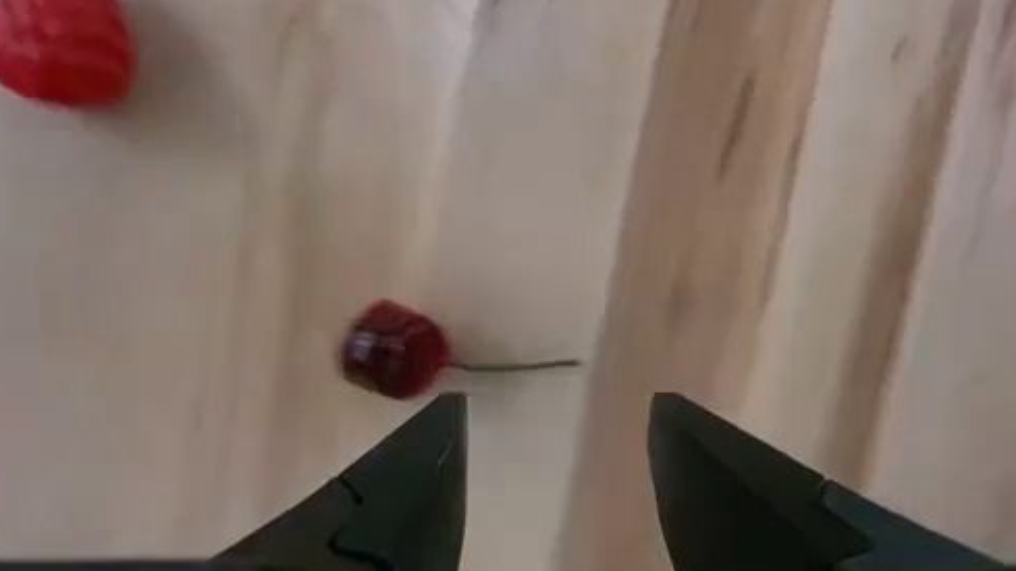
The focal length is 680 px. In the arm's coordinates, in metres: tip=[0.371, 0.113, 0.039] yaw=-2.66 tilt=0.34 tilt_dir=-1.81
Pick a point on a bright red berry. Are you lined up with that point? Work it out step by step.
Bright red berry: at (59, 36)
Where the gripper would land: (507, 375)
Error right in the picture ≈ -0.082 m
Error up in the picture ≈ 0.066 m
Picture right, in the arm's axes = (cos(yaw), sin(yaw)) = (cos(-2.66), sin(-2.66)) = (-0.886, -0.463)
Picture up, in the arm's axes = (-sin(yaw), cos(yaw)) = (0.463, -0.886)
Move = error right × picture right + error up × picture up = -0.082 × (-0.886, -0.463) + 0.066 × (0.463, -0.886) = (0.103, -0.021) m
Goal = tip + move = (0.371, 0.113) + (0.103, -0.021) = (0.474, 0.092) m
Distance to move = √(0.103² + (-0.021)²) = 0.105 m
Lined up (within 0.02 m)? 0.105 ≥ 0.02, so no
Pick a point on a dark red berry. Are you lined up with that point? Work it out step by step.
Dark red berry: at (395, 345)
Where the gripper would land: (507, 375)
Error right in the picture ≈ -0.026 m
Error up in the picture ≈ 0.010 m
Picture right, in the arm's axes = (cos(yaw), sin(yaw)) = (cos(-2.66), sin(-2.66)) = (-0.886, -0.463)
Picture up, in the arm's axes = (-sin(yaw), cos(yaw)) = (0.463, -0.886)
Move = error right × picture right + error up × picture up = -0.026 × (-0.886, -0.463) + 0.010 × (0.463, -0.886) = (0.028, 0.003) m
Goal = tip + move = (0.371, 0.113) + (0.028, 0.003) = (0.399, 0.116) m
Distance to move = √(0.028² + 0.003²) = 0.028 m
Lined up (within 0.02 m)? 0.028 ≥ 0.02, so no
